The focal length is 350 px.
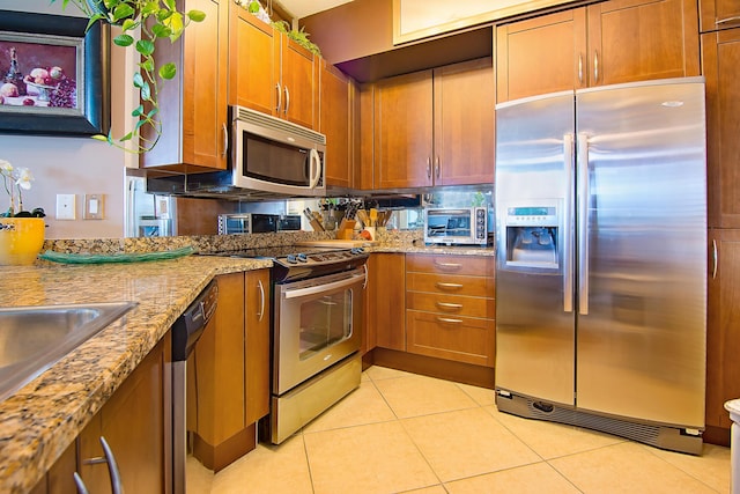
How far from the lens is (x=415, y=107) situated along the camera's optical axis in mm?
2639

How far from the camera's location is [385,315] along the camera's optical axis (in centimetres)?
252

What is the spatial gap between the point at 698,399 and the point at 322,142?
2385 mm

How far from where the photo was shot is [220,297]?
4.60ft

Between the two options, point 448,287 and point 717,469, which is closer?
point 717,469

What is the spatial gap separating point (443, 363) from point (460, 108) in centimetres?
180

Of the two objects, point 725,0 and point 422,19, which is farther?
point 422,19

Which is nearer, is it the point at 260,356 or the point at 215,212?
the point at 260,356

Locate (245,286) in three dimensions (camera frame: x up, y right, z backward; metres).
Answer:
(-0.17, -0.54, -1.53)

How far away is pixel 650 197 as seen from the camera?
1631 millimetres

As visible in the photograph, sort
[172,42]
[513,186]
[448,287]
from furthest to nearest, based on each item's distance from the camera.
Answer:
[448,287] > [513,186] > [172,42]

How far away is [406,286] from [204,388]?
144 centimetres

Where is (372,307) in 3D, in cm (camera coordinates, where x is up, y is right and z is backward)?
(-43, 2, -252)

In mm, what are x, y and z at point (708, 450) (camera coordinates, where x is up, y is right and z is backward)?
(-948, 1575, -1629)

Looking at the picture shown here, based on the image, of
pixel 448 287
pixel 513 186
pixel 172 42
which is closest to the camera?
pixel 172 42

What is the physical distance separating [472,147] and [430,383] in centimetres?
164

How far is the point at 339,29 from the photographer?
2531 millimetres

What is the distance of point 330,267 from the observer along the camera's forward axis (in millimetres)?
1939

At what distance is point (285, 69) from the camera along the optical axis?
2.11 metres

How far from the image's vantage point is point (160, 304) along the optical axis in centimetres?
75

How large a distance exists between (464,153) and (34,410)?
249 centimetres

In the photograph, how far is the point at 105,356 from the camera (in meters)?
0.46

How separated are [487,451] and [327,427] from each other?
0.79 metres
